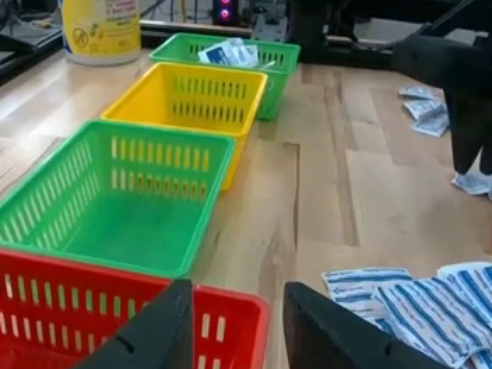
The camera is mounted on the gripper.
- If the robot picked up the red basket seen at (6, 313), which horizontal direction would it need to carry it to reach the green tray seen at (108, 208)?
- right
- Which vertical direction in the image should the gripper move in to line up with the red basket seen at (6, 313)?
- down
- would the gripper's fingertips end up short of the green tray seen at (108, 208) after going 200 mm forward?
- yes
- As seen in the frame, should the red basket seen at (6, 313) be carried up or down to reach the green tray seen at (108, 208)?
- up
